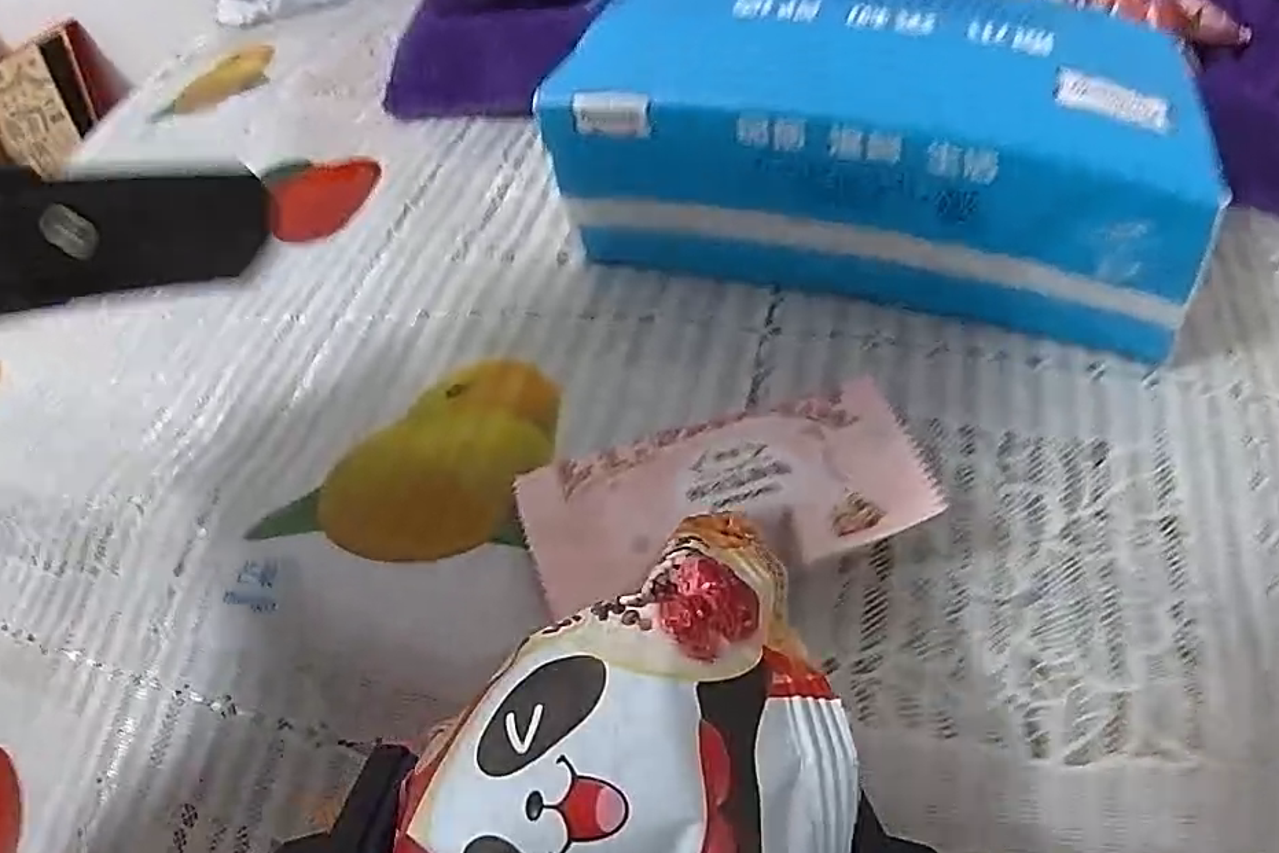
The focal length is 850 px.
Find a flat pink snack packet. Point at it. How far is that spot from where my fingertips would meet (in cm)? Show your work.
Where the fingertips would meet: at (612, 783), depth ≈ 12.9 cm
Flat pink snack packet: at (730, 475), depth ≈ 14.9 cm
Forward = object depth − fingertip depth = 14.9 − 12.9 = 2.0 cm
Right of the fingertips ≈ 2.1 cm
Down from the fingertips ≈ -5.0 cm
Total distance = √(forward² + right² + down²) = √(2.0² + 2.1² + (-5.0)²) = 5.8 cm
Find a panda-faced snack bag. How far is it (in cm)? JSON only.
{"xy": [647, 785], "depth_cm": 8.2}
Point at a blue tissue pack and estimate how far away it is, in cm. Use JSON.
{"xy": [881, 153], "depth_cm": 15.2}
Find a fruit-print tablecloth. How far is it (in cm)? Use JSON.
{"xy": [1142, 661], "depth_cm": 13.1}
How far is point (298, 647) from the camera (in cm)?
16.8
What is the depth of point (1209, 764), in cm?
11.8
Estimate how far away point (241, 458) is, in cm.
20.6
